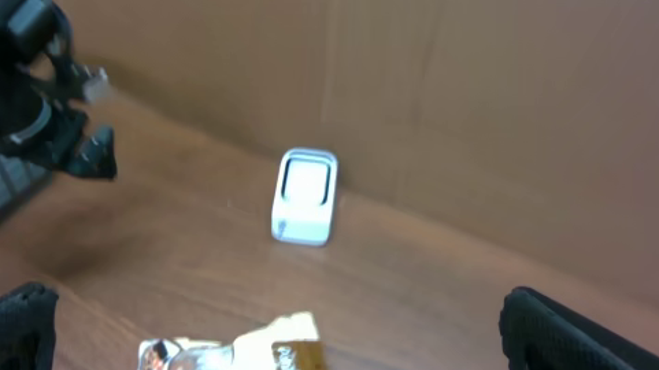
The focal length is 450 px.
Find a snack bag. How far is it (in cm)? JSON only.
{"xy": [270, 363], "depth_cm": 53.4}
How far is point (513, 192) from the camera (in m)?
0.633
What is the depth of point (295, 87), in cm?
72.4
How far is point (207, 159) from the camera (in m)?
0.870
